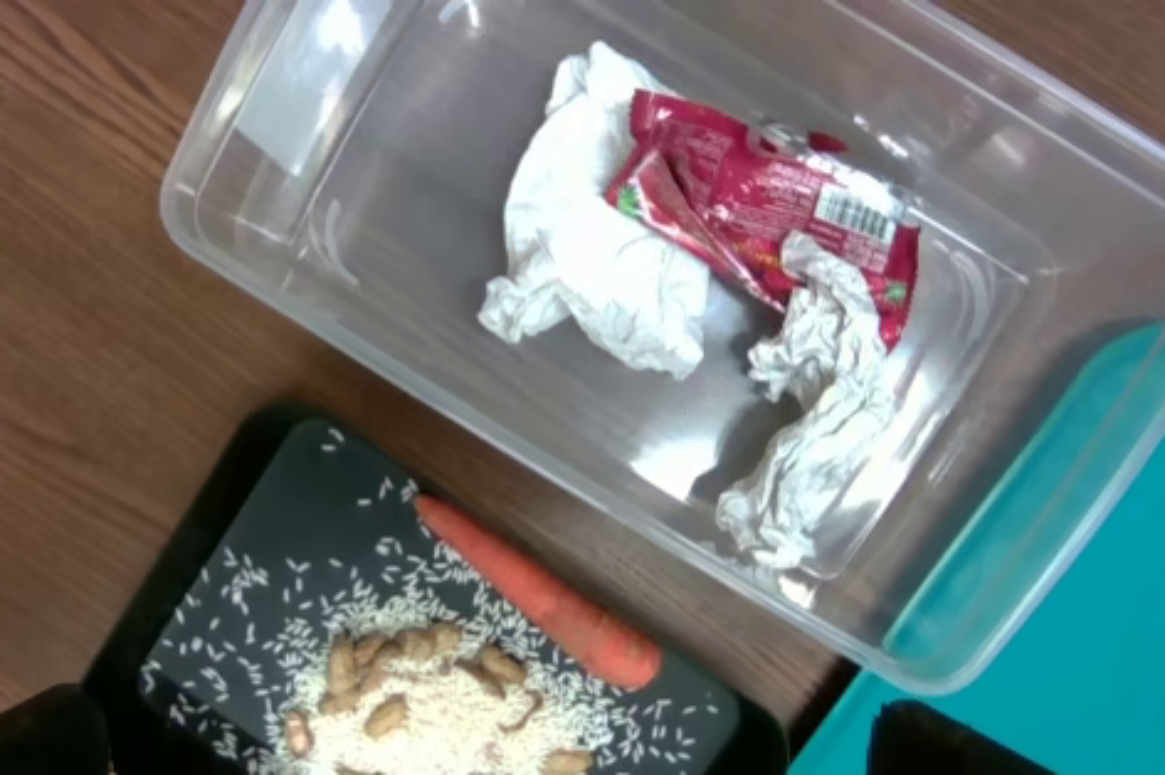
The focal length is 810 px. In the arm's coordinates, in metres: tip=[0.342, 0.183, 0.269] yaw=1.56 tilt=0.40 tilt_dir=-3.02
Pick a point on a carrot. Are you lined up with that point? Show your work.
Carrot: at (536, 593)
Spot straight below the gripper: (518, 487)
Error right in the image ≈ 0.009 m
Error up in the image ≈ -0.043 m
Image right, in the arm's axes = (cos(yaw), sin(yaw)) = (cos(1.56), sin(1.56)) = (0.011, 1.000)
Image up, in the arm's axes = (-sin(yaw), cos(yaw)) = (-1.000, 0.011)
Move = error right * image right + error up * image up = 0.009 * (0.011, 1.000) + (-0.043) * (-1.000, 0.011) = (0.043, 0.009) m
Target = tip + move = (0.342, 0.183) + (0.043, 0.009) = (0.385, 0.192) m
Distance to move = sqrt(0.043^2 + 0.009^2) = 0.044 m
Lined up (within 0.02 m)? 0.044 >= 0.02, so no
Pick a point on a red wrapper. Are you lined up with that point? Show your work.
Red wrapper: at (758, 201)
Spot straight below the gripper: (518, 487)
Error right in the image ≈ 0.093 m
Error up in the image ≈ 0.119 m
Image right, in the arm's axes = (cos(yaw), sin(yaw)) = (cos(1.56), sin(1.56)) = (0.011, 1.000)
Image up, in the arm's axes = (-sin(yaw), cos(yaw)) = (-1.000, 0.011)
Move = error right * image right + error up * image up = 0.093 * (0.011, 1.000) + 0.119 * (-1.000, 0.011) = (-0.118, 0.094) m
Target = tip + move = (0.342, 0.183) + (-0.118, 0.094) = (0.224, 0.277) m
Distance to move = sqrt((-0.118)^2 + 0.094^2) = 0.151 m
Lined up (within 0.02 m)? 0.151 >= 0.02, so no
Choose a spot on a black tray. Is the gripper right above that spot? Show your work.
Black tray: at (213, 667)
Spot straight below the gripper: (518, 487)
Error right in the image ≈ -0.143 m
Error up in the image ≈ -0.090 m
Image right, in the arm's axes = (cos(yaw), sin(yaw)) = (cos(1.56), sin(1.56)) = (0.011, 1.000)
Image up, in the arm's axes = (-sin(yaw), cos(yaw)) = (-1.000, 0.011)
Move = error right * image right + error up * image up = -0.143 * (0.011, 1.000) + (-0.090) * (-1.000, 0.011) = (0.088, -0.144) m
Target = tip + move = (0.342, 0.183) + (0.088, -0.144) = (0.430, 0.039) m
Distance to move = sqrt(0.088^2 + (-0.144)^2) = 0.169 m
Lined up (within 0.02 m)? 0.169 >= 0.02, so no
